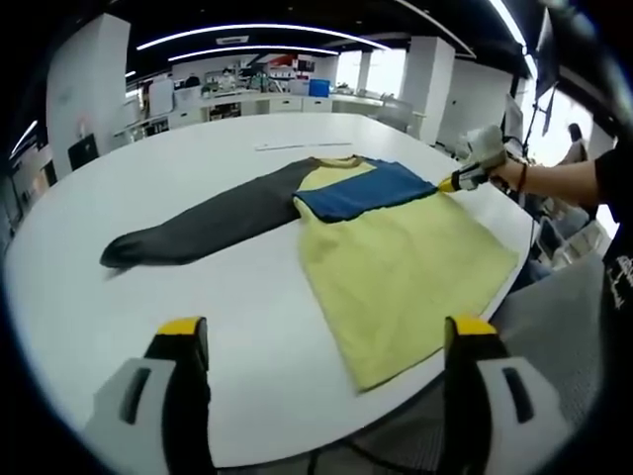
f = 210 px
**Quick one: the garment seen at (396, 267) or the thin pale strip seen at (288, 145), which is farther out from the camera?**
The thin pale strip

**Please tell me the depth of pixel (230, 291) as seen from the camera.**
19.5cm

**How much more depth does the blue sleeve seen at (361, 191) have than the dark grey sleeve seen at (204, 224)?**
10.2cm

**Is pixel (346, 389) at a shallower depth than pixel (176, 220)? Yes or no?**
Yes

